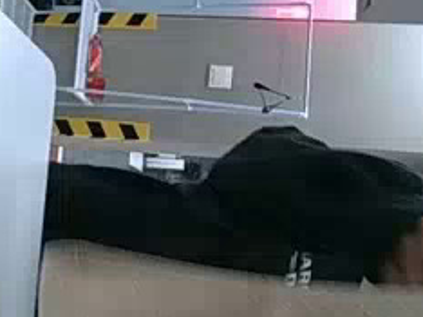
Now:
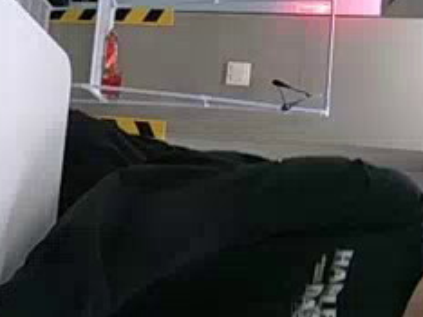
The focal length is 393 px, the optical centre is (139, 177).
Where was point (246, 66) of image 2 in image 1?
[228, 69]
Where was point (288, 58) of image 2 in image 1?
[268, 62]
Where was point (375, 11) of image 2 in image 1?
[351, 16]
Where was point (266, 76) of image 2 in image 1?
[248, 80]
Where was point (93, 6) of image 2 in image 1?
[76, 10]
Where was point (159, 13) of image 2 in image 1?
[143, 17]
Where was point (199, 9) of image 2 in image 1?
[182, 14]
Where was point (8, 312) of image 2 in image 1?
moved
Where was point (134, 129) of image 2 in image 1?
[119, 133]
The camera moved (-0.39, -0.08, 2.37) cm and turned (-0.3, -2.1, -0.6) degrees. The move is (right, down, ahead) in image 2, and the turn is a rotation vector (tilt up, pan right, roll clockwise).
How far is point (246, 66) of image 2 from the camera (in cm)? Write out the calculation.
Same point in image 1: (228, 69)
Lens distortion: small
With the camera's turn undone = (228, 69) rotated by (0.3, 2.1, 0.6) degrees = (245, 67)
Shift in x = 245 - 246 = -1 px, too small to triangulate
Depth ~ 207.9 cm
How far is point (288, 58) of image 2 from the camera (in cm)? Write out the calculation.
Same point in image 1: (268, 62)
Lens distortion: small
With the camera's turn undone = (268, 62) rotated by (0.3, 2.1, 0.6) degrees = (286, 60)
Shift in x = 286 - 288 = -2 px, too small to triangulate
Depth ~ 205.2 cm
